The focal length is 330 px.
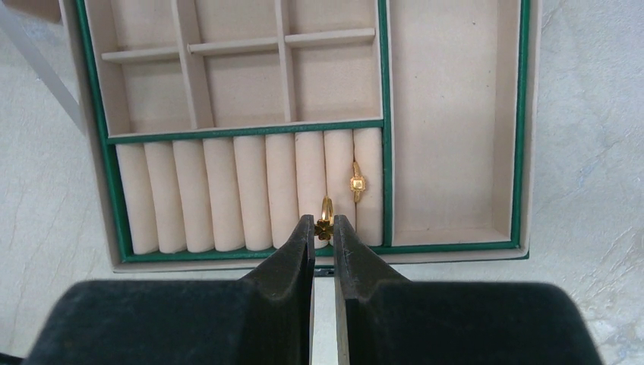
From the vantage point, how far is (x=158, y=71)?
17.8 centimetres

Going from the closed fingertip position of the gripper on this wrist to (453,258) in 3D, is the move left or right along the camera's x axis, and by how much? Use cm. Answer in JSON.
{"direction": "right", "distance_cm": 6.7}

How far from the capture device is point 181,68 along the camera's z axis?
17.7 cm

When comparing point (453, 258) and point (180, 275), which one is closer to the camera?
point (453, 258)

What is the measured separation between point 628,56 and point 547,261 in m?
0.14

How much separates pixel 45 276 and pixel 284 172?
0.23 m

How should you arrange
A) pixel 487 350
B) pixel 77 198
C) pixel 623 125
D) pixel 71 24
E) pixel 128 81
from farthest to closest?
pixel 77 198 → pixel 623 125 → pixel 128 81 → pixel 71 24 → pixel 487 350

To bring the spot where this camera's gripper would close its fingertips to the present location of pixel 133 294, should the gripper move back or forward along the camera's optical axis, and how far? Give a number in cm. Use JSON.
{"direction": "back", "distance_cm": 11.6}

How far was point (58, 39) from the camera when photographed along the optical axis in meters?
0.22

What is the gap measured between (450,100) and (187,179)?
0.15 metres

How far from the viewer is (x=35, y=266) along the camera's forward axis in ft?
0.83

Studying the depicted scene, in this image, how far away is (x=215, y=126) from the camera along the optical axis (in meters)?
0.18

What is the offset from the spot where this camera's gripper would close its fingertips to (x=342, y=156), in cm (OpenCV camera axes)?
(0.9, -3.1, 1.9)

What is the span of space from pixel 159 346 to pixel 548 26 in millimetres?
256

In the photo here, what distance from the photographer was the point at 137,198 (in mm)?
179

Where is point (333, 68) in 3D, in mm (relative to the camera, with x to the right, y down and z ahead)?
(3, -63, 173)

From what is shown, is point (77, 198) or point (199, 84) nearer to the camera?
point (199, 84)

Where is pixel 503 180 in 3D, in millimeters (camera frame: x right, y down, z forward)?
(91, -4, 172)

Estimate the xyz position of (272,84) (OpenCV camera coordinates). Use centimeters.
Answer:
(-3.0, -5.6, 17.7)

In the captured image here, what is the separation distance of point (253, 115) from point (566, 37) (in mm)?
198

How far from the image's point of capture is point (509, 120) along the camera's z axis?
16.4 centimetres

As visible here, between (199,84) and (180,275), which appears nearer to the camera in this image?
(199,84)

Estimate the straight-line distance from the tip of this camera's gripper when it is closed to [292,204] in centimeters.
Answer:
3.2

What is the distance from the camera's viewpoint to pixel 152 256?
0.18 meters

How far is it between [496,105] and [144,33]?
190 mm

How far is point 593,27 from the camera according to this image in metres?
0.20

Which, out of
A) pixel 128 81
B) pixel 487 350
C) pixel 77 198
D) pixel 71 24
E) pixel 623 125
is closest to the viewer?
pixel 487 350
